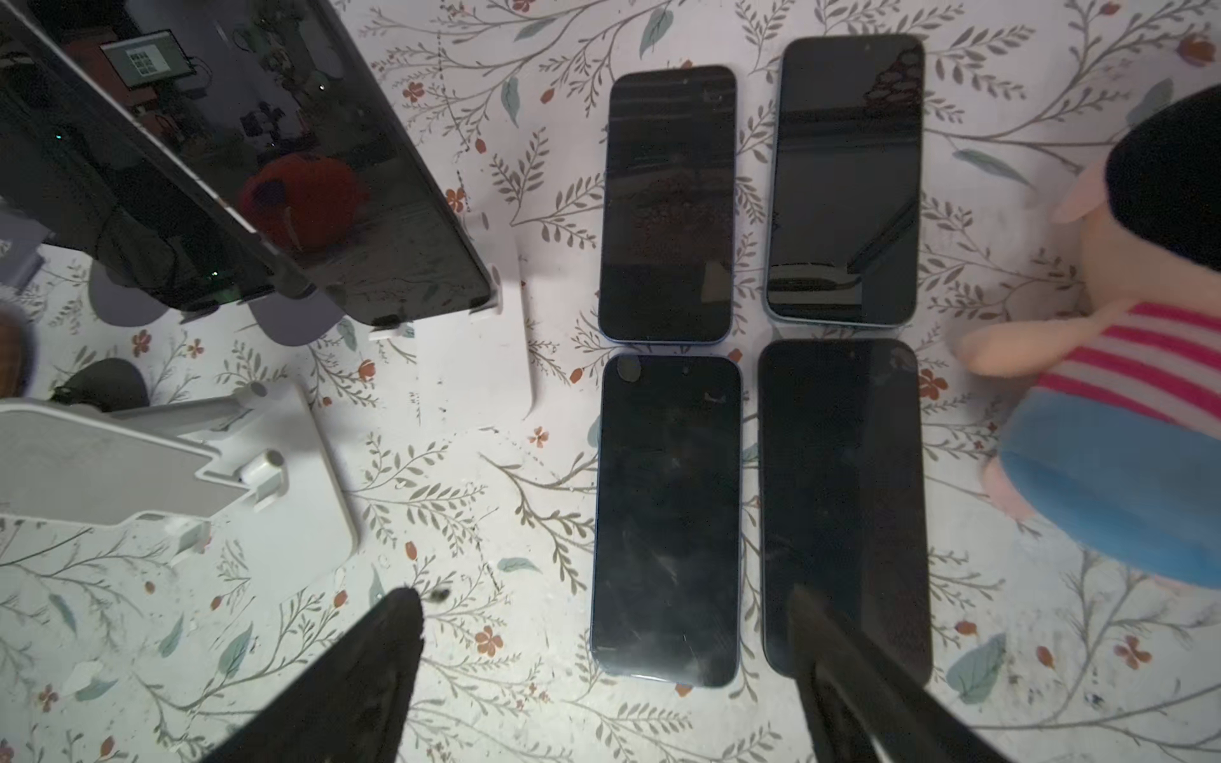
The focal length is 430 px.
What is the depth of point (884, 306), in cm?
20.9
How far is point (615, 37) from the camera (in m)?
0.262
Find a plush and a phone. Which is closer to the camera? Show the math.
Plush: at (1108, 451), depth ≈ 14.4 cm
Phone: at (668, 213), depth ≈ 23.3 cm
Depths: 14.4 < 23.3
Closer to the camera: plush
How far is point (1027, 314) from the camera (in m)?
0.205
